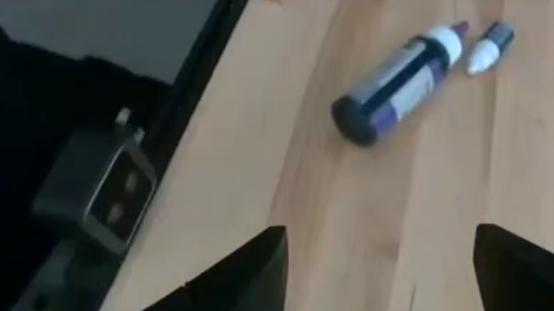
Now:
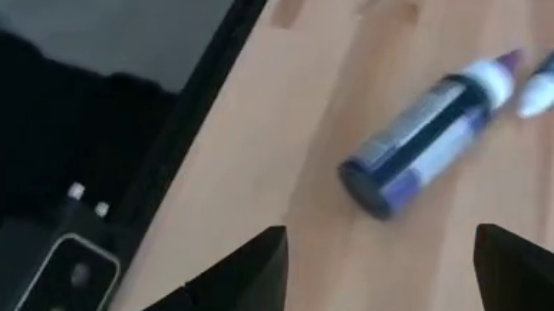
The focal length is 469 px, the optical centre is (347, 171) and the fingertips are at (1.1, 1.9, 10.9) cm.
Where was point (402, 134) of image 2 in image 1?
[382, 77]
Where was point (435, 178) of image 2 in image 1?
[407, 114]
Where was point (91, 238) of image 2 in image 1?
[138, 154]
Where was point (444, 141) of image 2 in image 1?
[414, 85]
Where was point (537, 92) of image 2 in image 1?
[480, 55]
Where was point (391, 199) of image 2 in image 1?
[375, 127]
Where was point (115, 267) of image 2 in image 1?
[151, 183]
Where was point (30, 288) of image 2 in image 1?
[101, 185]
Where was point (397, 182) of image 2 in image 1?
[380, 114]
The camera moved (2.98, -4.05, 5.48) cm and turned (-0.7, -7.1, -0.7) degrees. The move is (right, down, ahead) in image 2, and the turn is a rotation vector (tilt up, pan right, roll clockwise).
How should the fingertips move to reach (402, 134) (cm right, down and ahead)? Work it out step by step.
Same point in image 1: (382, 77)
Lens distortion: small
Corrected for the turn = (382, 77) rotated by (0.7, 7.1, 0.7) degrees = (443, 70)
Shift in y = 70 - 134 = -64 px
Pixels from centre = 70 - 171 = -101 px
Depth = (focal length · move down - pixels from centre · move ahead) / shift = (469 · (-4.05) - (-101) · 5.48) / (-64) = (-1899.45 - (-553.48)) / (-64) = -1345.97 / (-64) = 21.0 cm
Right of the camera = (x - centre x) · depth / focal length = (402 - 347) · 21.0 / 469 = 2.5 cm
Down from the camera = (y - centre y) · depth / focal length = (134 - 171) · 21.0 / 469 = -1.7 cm
Offset = (right, down, depth) - fingertips = (2.5, -1.7, 21.0) - (1.1, 1.9, 10.9) = (1.4, -3.6, 10.1) cm
Between the fingers? no
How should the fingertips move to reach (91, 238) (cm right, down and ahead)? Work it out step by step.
Same point in image 1: (138, 154)
Lens distortion: small
Corrected for the turn = (138, 154) rotated by (0.7, 7.1, 0.7) degrees = (204, 147)
Shift in x = 204 - 91 = 113 px
Pixels from centre = 204 - 347 = -143 px
Depth = (focal length · move right - pixels from centre · move ahead) / shift = (469 · 2.98 - (-143) · 5.48) / 113 = (1397.62 - (-783.64)) / 113 = 2181.26 / 113 = 19.3 cm
Right of the camera ≈ -10.7 cm
Down from the camera ≈ 2.8 cm
Offset = (right, down, depth) - fingertips = (-10.7, 2.8, 19.3) - (1.1, 1.9, 10.9) = (-11.8, 0.9, 8.4) cm
Between the fingers? no
